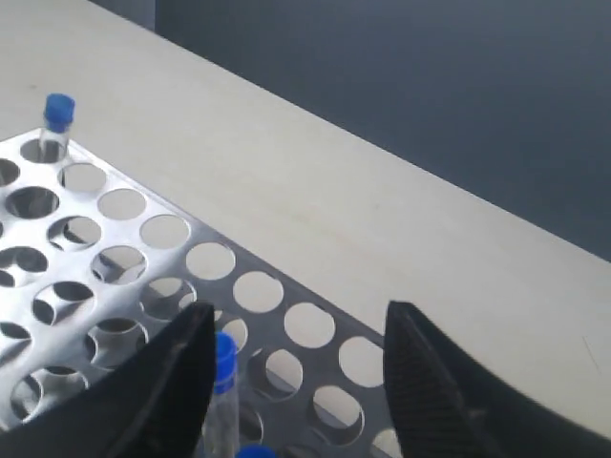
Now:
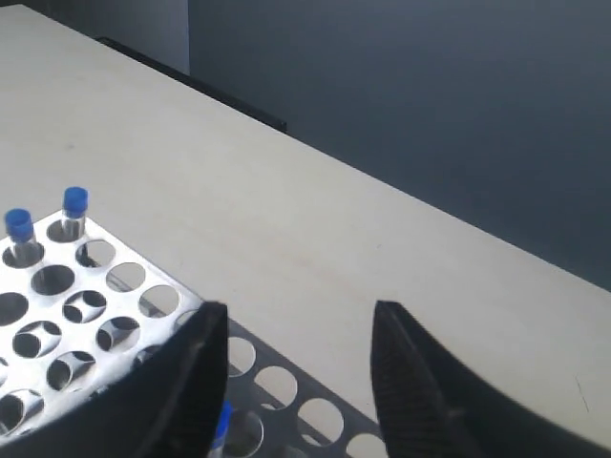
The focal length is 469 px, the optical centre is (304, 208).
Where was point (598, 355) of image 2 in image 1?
[602, 317]
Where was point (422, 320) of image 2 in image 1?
[428, 278]
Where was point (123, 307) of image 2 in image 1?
[121, 236]
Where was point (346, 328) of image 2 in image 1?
[351, 285]
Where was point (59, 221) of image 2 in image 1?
[35, 141]
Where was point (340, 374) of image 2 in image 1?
hidden
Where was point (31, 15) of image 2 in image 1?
out of view
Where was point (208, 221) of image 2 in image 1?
[195, 171]
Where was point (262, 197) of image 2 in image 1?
[252, 150]
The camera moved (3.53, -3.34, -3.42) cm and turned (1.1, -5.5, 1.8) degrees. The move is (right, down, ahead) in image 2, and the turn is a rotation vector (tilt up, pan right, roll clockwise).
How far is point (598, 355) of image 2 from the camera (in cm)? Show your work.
Match in image 1: (602, 317)
Lens distortion: small
Without the rotation = (602, 317) rotated by (-1.1, 5.5, -1.8) degrees = (675, 324)
Disparity in x = 675 - 598 = 77 px
Pixels from centre = 675 - 304 = 371 px
Depth = (focal length · move right - pixels from centre · move ahead) / disparity = (469 · 3.53 - 371 · (-3.42)) / 77 = (1655.57 - (-1268.82)) / 77 = 2924.39 / 77 = 38.0 cm
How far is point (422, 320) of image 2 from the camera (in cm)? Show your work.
Match in image 1: (428, 278)
Lens distortion: small
Without the rotation = (428, 278) rotated by (-1.1, 5.5, -1.8) degrees = (480, 285)
Disparity in x = 480 - 422 = 58 px
Pixels from centre = 480 - 304 = 176 px
Depth = (focal length · move right - pixels from centre · move ahead) / disparity = (469 · 3.53 - 176 · (-3.42)) / 58 = (1655.57 - (-601.92)) / 58 = 2257.49 / 58 = 38.9 cm
